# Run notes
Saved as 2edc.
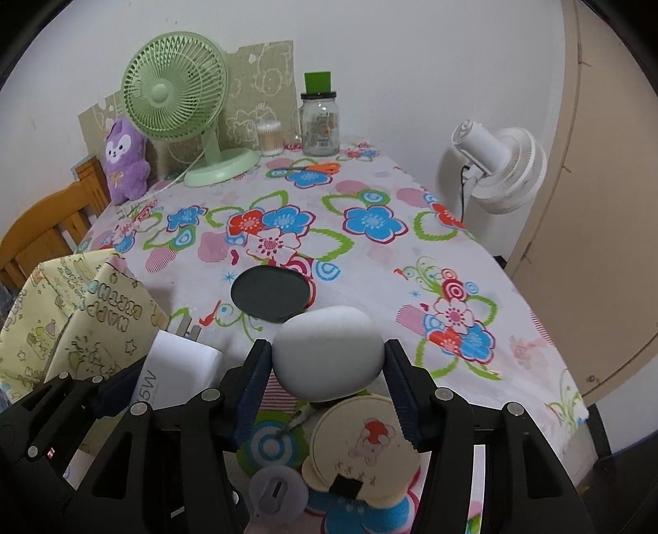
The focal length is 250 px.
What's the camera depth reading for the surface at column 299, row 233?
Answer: The surface at column 299, row 233 has a depth from the camera of 29.8 centimetres.
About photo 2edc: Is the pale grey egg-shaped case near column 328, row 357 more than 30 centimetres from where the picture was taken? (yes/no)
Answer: No
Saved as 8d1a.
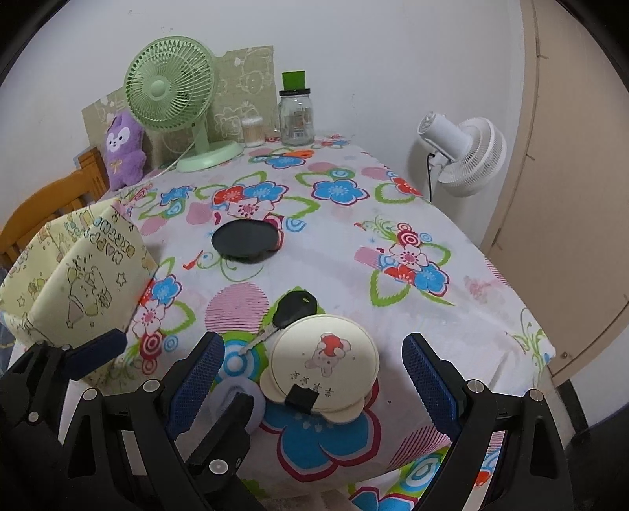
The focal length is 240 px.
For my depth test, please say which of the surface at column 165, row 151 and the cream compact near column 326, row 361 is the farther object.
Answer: Of the surface at column 165, row 151 and the cream compact near column 326, row 361, the more distant from the viewpoint is the surface at column 165, row 151.
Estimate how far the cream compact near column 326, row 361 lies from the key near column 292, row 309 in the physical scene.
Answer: The real-world distance between the key near column 292, row 309 and the cream compact near column 326, row 361 is approximately 5.3 centimetres.
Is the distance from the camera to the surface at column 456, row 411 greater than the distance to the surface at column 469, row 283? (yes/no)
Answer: No
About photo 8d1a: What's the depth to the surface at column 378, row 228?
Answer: Seen from the camera, the surface at column 378, row 228 lies at a depth of 26.7 centimetres.
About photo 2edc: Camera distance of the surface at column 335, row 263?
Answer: The scene depth at the surface at column 335, row 263 is 25.9 centimetres.
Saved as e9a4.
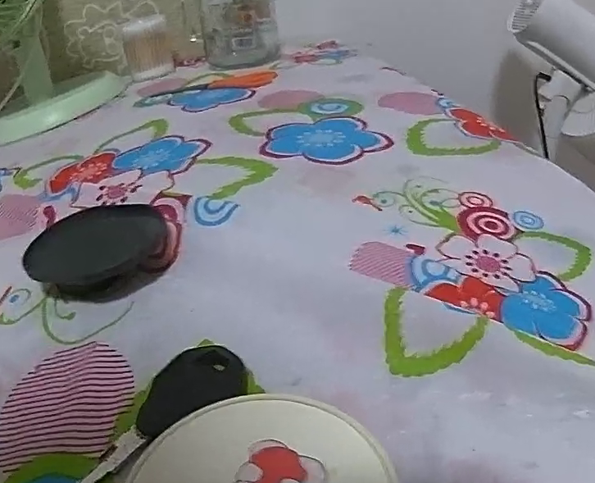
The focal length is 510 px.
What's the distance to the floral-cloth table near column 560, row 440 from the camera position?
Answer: The photo places the floral-cloth table near column 560, row 440 at a depth of 12.1 centimetres.
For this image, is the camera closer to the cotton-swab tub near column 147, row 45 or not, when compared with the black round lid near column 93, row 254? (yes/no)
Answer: No
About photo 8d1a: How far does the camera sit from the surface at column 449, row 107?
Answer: Looking through the camera, the surface at column 449, row 107 is about 61.4 centimetres away.
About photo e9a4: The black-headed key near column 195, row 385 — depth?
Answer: Measured from the camera, the black-headed key near column 195, row 385 is 15.0 centimetres away.
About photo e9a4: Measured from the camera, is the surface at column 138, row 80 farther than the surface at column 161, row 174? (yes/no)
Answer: Yes
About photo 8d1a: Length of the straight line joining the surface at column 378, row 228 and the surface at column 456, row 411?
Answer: The straight-line distance between the surface at column 378, row 228 and the surface at column 456, row 411 is 23.0 centimetres.
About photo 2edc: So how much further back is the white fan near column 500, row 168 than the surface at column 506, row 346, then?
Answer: With the surface at column 506, row 346 set to zero depth, the white fan near column 500, row 168 sits at 32.9 centimetres.
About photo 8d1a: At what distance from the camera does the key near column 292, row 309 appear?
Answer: From the look of it, the key near column 292, row 309 is 18.7 centimetres from the camera.
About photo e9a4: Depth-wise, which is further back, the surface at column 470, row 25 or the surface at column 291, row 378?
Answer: Of the pair the surface at column 470, row 25 and the surface at column 291, row 378, the one farther out is the surface at column 470, row 25.
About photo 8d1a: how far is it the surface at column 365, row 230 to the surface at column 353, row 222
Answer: Taking depth into account, the surface at column 365, row 230 and the surface at column 353, row 222 are 2.0 centimetres apart.
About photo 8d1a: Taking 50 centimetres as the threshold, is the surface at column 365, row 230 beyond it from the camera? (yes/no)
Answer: No
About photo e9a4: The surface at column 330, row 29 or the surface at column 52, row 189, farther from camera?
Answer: Looking at the surface at column 330, row 29 and the surface at column 52, row 189, the one further back is the surface at column 330, row 29.
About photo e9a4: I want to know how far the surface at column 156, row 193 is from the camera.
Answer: The surface at column 156, row 193 appears at a camera distance of 27.1 centimetres.
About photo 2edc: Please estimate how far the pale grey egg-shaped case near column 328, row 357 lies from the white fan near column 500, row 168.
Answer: As the crow flies, the pale grey egg-shaped case near column 328, row 357 to the white fan near column 500, row 168 is 69.9 centimetres.
